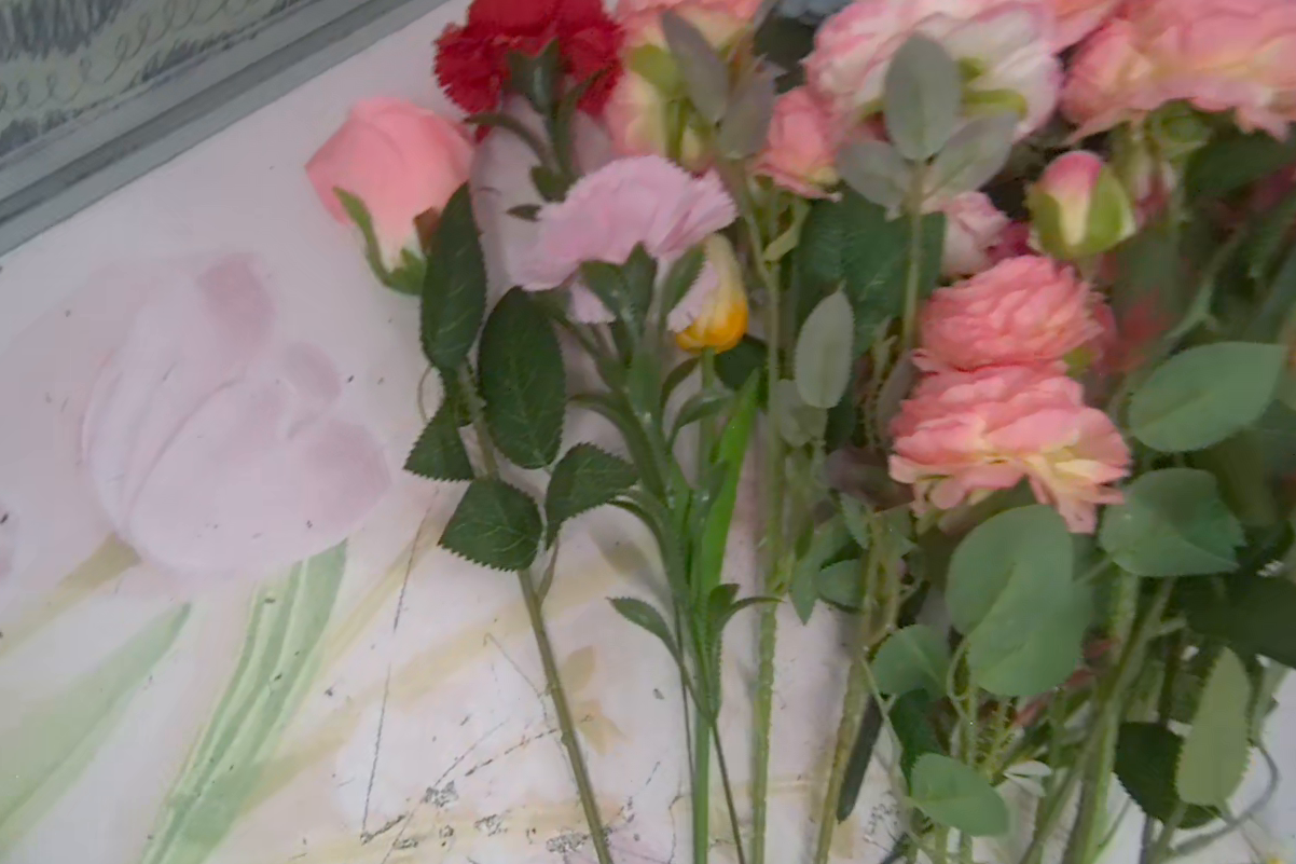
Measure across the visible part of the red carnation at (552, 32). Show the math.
Physical size ≈ 6.2 cm
Opposite edges: (443, 32), (620, 32)
Size in pixels = 620 - 443 = 177 px
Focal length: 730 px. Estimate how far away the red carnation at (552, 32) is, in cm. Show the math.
Depth = focal length × physical size / size in pixels = 730 × 6.2 / 177 = 25.6 cm
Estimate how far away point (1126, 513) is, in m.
0.24
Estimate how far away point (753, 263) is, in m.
0.29
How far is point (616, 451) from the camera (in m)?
0.29
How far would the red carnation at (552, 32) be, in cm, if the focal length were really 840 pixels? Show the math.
Depth = focal length × physical size / size in pixels = 840 × 6.2 / 177 = 29.4 cm
